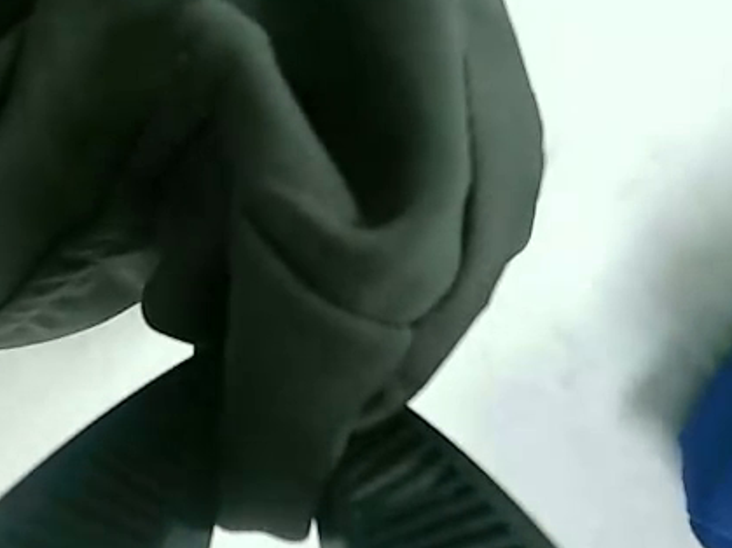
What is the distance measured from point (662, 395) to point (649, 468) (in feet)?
0.061

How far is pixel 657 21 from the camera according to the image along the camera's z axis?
17.0 cm

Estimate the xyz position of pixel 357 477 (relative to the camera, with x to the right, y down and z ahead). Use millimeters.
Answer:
(-1, 26, 102)

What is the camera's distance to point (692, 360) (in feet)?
0.621

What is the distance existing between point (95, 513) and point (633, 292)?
5.24 inches

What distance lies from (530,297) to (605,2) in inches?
2.55

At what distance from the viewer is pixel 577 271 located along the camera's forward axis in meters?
0.180

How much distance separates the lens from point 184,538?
0.317 feet

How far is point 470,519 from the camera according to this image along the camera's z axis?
93 mm

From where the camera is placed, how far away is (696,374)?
190 mm

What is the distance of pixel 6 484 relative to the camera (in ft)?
0.561

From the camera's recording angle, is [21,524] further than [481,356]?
No

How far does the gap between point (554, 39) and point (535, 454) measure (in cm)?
9.4

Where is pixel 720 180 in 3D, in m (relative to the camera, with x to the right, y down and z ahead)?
(0.079, -0.021, 0.180)

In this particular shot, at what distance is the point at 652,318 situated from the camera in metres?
0.185

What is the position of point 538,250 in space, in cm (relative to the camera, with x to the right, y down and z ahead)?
(3.8, -0.5, 17.7)

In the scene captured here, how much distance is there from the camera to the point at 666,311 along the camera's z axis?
18.6 cm

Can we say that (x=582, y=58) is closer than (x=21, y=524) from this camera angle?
No

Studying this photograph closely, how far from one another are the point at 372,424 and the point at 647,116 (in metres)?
0.103

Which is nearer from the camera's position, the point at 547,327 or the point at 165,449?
the point at 165,449

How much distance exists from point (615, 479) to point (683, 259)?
55 mm
